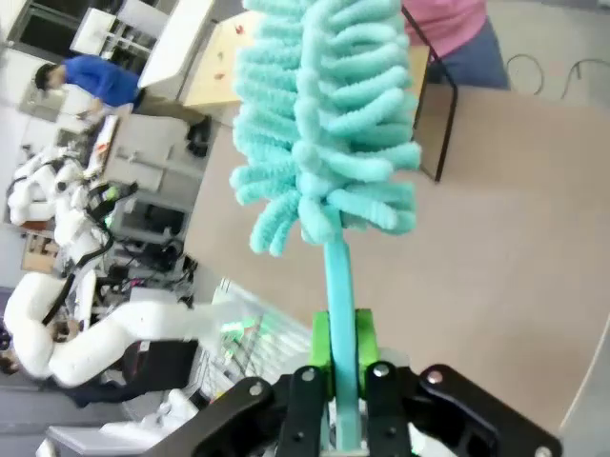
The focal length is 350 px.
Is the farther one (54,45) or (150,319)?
(54,45)

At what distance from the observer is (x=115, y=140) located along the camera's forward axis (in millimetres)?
1937

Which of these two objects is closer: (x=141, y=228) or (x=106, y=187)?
(x=106, y=187)

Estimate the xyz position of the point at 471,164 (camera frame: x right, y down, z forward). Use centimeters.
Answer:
(32.1, -13.6, 57.8)

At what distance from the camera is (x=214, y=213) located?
1057 millimetres

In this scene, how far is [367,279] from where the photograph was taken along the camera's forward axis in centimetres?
68.6

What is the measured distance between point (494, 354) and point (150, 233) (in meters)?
2.23

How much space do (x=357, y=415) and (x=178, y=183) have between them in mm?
3139

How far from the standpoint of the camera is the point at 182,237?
97.21 inches

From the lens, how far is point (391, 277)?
0.65m

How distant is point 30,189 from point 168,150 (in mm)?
1896

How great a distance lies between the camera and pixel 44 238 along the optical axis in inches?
95.42

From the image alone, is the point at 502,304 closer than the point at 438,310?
Yes

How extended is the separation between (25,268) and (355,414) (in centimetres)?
317.0

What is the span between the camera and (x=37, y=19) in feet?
11.83

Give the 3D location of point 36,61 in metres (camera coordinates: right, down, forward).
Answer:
(-4.209, -2.847, 3.904)

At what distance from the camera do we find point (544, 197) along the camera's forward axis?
481mm

